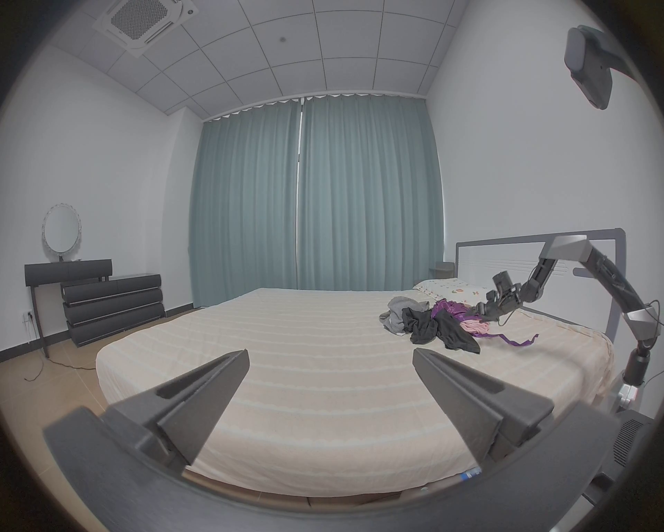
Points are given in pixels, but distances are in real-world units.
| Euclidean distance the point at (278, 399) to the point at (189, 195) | 9.4 ft. |
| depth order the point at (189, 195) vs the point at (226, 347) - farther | The point at (189, 195). |
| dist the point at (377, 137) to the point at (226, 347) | 8.0 ft. |
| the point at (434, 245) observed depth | 6.2 ft. |
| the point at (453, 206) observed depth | 5.3 ft. |
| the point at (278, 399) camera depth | 1.1 ft. |
